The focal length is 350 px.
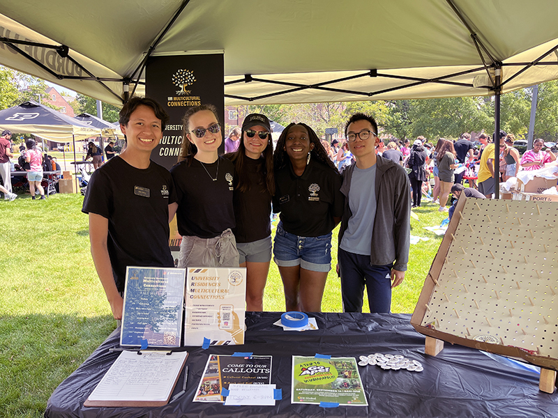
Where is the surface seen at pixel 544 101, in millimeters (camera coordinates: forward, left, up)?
(24172, -18567, 7539)

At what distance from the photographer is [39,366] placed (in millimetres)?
2799

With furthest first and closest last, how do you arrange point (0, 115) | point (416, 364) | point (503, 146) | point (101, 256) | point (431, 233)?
point (0, 115), point (503, 146), point (431, 233), point (101, 256), point (416, 364)

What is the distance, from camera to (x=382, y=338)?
1542 millimetres

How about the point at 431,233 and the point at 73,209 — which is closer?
the point at 431,233

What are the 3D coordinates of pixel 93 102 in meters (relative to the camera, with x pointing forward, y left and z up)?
(32.09, 17.20, 9.88)

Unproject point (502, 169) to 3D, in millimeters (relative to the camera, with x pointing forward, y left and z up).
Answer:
(8414, -5444, 960)

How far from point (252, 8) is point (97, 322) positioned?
10.7 ft

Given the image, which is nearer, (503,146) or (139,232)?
(139,232)

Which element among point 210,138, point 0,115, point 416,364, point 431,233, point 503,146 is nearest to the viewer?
point 416,364

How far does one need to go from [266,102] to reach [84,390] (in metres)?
3.90

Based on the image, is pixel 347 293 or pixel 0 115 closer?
pixel 347 293

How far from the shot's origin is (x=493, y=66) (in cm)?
303

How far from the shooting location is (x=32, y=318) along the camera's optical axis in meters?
3.59

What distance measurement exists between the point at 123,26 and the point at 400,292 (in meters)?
3.84

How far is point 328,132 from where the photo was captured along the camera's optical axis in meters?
14.8

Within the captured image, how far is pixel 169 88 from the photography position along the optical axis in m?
3.02

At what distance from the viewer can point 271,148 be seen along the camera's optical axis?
2414 mm

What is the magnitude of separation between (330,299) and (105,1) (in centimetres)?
344

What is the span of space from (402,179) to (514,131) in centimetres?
2984

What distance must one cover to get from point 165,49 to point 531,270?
2.93m

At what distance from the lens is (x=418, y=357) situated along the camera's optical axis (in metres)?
1.39

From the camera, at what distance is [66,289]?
4301 mm
